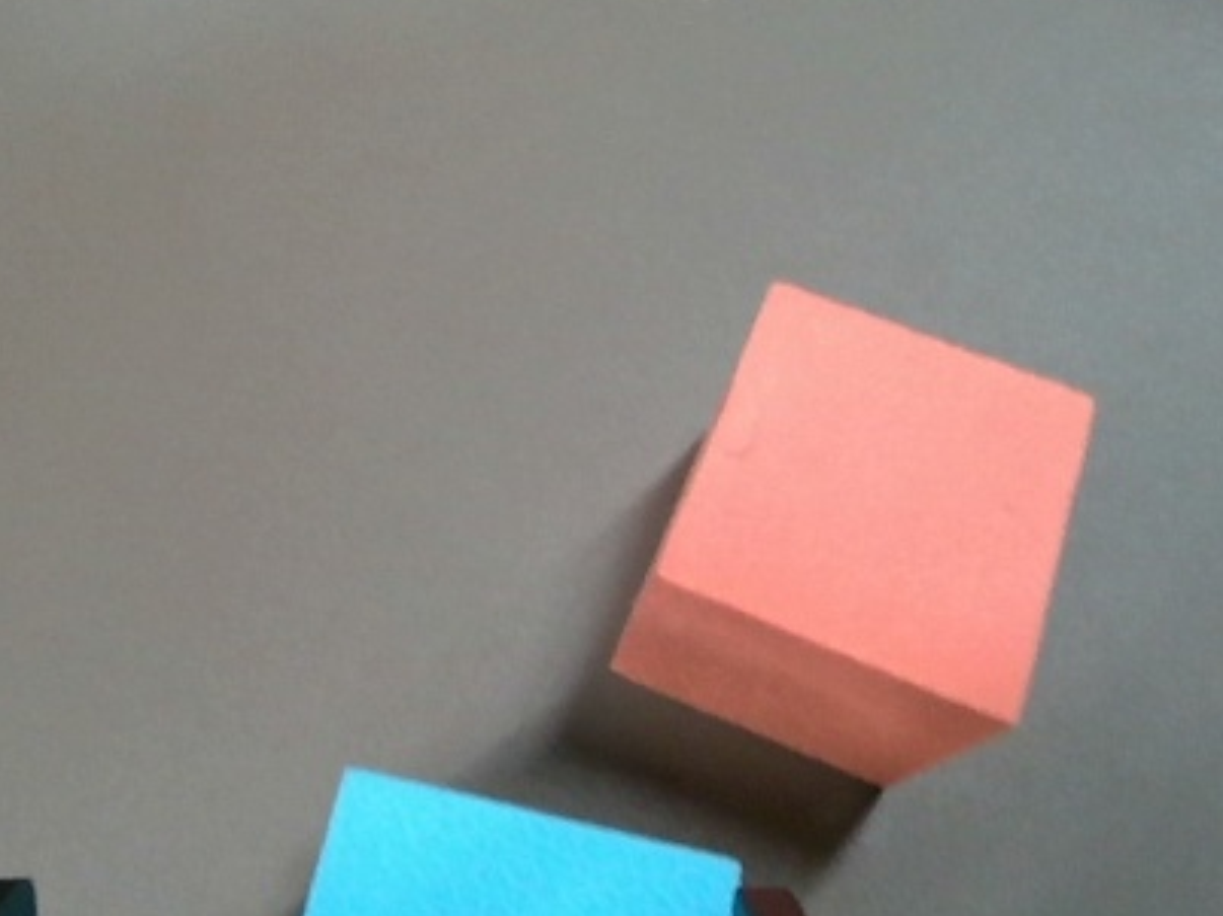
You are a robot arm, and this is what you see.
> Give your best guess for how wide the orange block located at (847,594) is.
about 2.4 in
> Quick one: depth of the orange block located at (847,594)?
about 7.4 in
